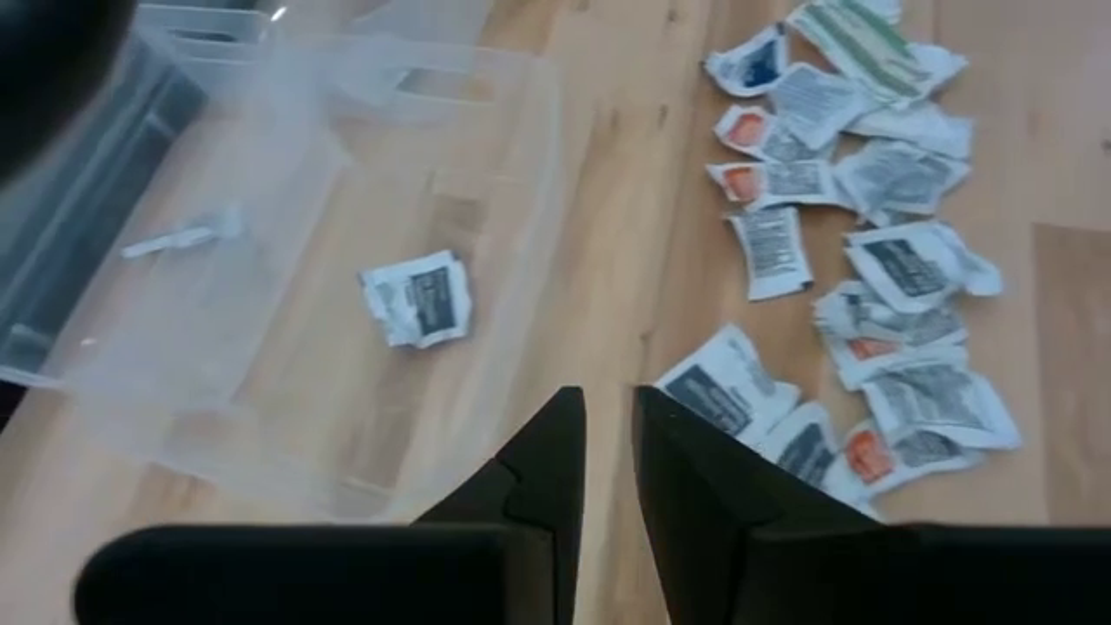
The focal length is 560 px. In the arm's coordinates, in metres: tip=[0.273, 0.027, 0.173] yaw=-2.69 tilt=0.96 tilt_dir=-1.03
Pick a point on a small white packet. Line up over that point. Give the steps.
Small white packet: pixel (769, 228)
Spot straight below the gripper: (632, 565)
Error right in the picture ≈ 0.078 m
Error up in the picture ≈ 0.145 m
Picture right, in the arm's axes = (cos(yaw), sin(yaw)) = (cos(-2.69), sin(-2.69)) = (-0.900, -0.436)
Picture up, in the arm's axes = (-sin(yaw), cos(yaw)) = (0.436, -0.900)
Move = error right · picture right + error up · picture up = 0.078 · (-0.900, -0.436) + 0.145 · (0.436, -0.900) = (-0.007, -0.165) m
New position = tip + move = (0.273, 0.027) + (-0.007, -0.165) = (0.266, -0.138) m
Length of the move = √((-0.007)² + (-0.165)²) = 0.165 m
Lined up to begin with (within 0.02 m)? 0.165 ≥ 0.02, so no
